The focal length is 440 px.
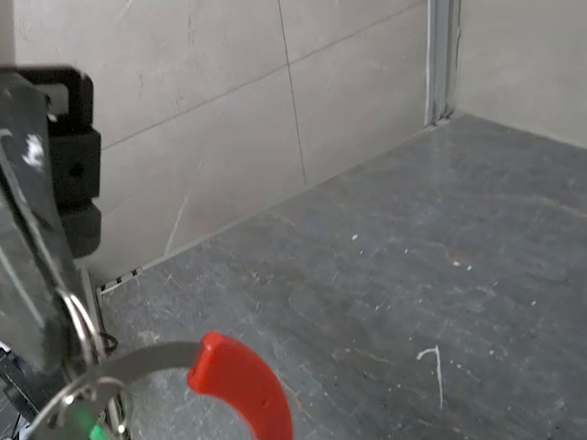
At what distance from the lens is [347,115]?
0.88 m

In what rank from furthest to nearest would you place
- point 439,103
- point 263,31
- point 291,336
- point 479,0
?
point 439,103, point 479,0, point 263,31, point 291,336

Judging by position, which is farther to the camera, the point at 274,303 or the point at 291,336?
the point at 274,303

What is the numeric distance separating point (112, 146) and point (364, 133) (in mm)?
480

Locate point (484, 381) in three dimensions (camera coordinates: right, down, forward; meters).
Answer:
(0.171, 0.146, 0.470)

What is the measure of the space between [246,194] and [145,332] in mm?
339

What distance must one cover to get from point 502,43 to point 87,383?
874 mm

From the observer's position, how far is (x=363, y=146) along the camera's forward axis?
36.37 inches

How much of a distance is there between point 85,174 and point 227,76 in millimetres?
606

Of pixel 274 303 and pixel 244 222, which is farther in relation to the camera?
pixel 244 222

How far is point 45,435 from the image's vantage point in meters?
0.08

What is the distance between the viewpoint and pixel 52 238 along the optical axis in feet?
0.30

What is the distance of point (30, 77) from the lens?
0.14m

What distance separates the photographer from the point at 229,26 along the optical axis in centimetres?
70.1

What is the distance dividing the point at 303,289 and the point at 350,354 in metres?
0.12

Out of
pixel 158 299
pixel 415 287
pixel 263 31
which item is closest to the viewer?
pixel 415 287

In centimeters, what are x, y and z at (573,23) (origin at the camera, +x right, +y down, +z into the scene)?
(35.3, -24.3, 73.4)

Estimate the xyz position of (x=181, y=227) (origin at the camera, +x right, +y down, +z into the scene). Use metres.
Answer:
(-0.210, 0.014, 0.786)

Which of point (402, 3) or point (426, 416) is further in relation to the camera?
point (402, 3)

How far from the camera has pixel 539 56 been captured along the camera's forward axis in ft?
2.58

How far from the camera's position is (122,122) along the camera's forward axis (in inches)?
26.18

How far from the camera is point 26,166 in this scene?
101 millimetres

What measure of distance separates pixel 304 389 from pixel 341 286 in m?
0.15
